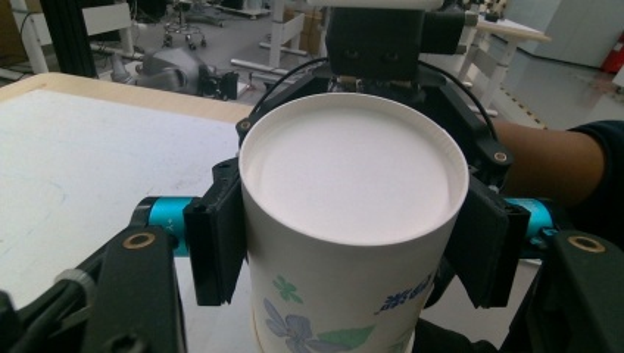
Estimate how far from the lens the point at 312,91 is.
The camera is 0.168 m from the point at 312,91.
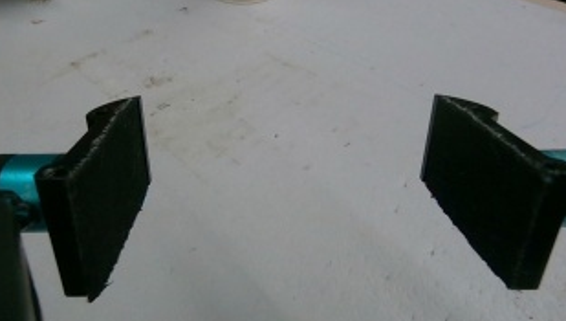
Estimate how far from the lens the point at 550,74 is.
The camera is 0.307 m from the point at 550,74.
